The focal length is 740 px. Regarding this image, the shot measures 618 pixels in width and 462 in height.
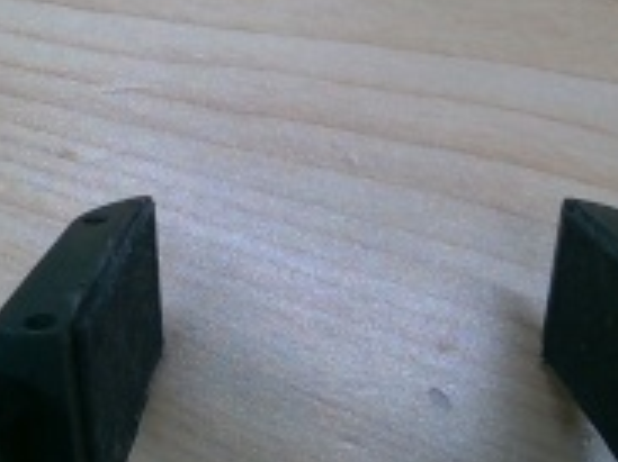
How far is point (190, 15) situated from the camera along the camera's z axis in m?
0.142

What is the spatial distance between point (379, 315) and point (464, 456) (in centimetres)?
2.4

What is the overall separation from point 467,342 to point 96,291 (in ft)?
0.197

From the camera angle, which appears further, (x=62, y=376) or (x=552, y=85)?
(x=552, y=85)

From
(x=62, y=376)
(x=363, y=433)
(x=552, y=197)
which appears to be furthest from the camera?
(x=552, y=197)

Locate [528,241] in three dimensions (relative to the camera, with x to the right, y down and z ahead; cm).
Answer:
(3.6, 0.2, 12.0)

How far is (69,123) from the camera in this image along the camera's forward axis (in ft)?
0.425

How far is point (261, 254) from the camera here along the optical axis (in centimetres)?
11.8

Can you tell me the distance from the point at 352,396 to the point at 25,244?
0.058 m

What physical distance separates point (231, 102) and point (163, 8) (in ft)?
0.089

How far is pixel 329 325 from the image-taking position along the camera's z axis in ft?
0.367

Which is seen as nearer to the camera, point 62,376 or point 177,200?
point 62,376

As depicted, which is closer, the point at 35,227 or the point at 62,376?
the point at 62,376

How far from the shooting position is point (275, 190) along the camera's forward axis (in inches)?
4.86

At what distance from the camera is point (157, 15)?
0.466ft

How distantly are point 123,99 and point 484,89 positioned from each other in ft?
0.216

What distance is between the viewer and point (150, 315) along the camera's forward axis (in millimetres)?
95

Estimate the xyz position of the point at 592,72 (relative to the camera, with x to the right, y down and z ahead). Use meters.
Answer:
(0.053, -0.030, 0.137)

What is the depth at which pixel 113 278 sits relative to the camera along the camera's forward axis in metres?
0.077

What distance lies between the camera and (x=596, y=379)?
0.278 ft

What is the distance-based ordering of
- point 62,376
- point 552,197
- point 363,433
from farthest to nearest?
point 552,197 > point 363,433 > point 62,376

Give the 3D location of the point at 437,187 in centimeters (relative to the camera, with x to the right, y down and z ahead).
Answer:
(2.2, -0.7, 12.4)

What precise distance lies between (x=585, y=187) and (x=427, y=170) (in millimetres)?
27
